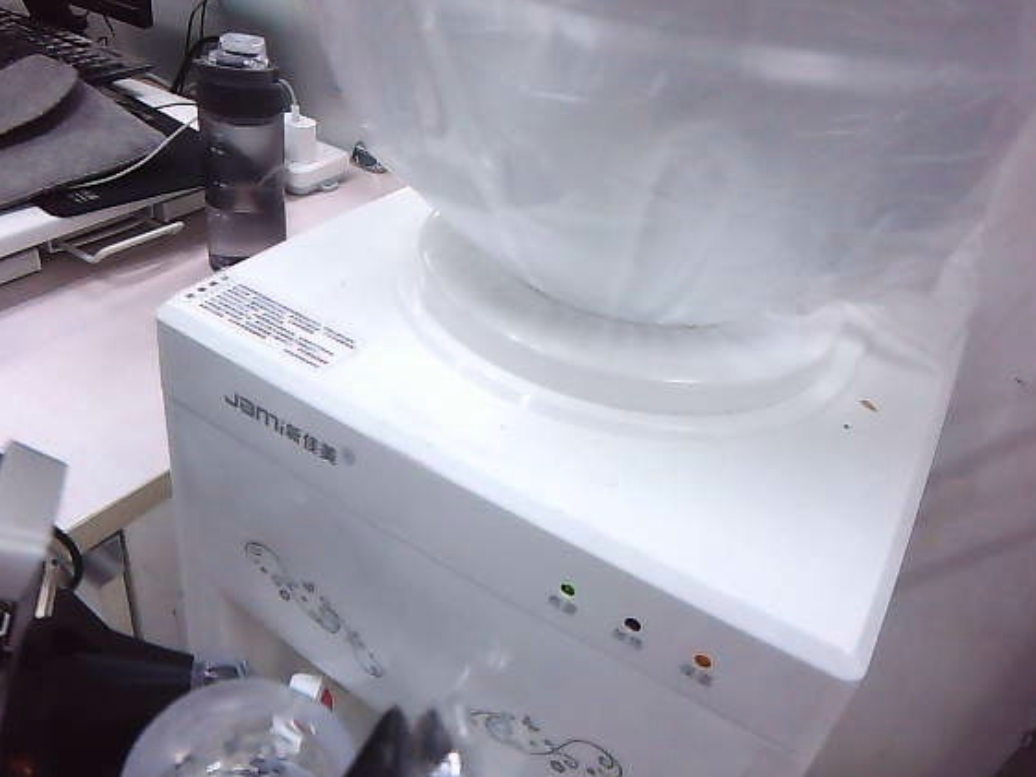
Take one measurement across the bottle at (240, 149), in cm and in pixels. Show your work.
True span ≈ 6.3 cm
Edge pixels: (206, 152), (283, 146)
Span in the image = √((283 − 206)² + (152 − 146)²) = 77 px
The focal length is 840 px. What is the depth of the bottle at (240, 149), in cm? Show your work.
Distance = focal length × true span / span in the image = 840 × 6.3 / 77 = 68.7 cm
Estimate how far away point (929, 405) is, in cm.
35.2
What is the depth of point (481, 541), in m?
0.294
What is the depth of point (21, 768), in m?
0.294
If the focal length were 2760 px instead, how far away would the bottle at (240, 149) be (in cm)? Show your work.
Distance = focal length × true span / span in the image = 2760 × 6.3 / 77 = 225.8 cm
